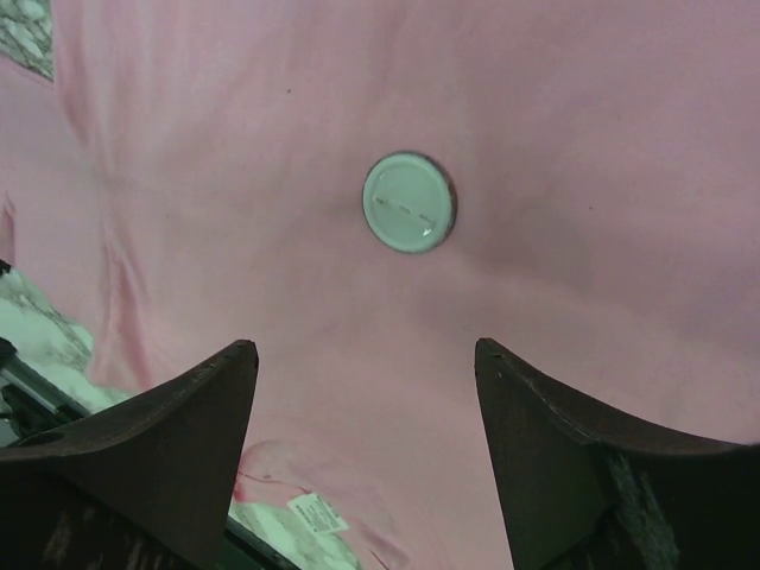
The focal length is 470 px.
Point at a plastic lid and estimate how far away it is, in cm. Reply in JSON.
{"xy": [410, 202], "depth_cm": 19.6}
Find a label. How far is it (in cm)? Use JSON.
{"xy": [312, 510], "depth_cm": 30.5}
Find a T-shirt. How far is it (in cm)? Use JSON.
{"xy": [589, 125], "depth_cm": 15.5}
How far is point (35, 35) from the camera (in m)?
0.285
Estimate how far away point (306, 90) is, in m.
0.204
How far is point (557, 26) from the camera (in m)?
0.150
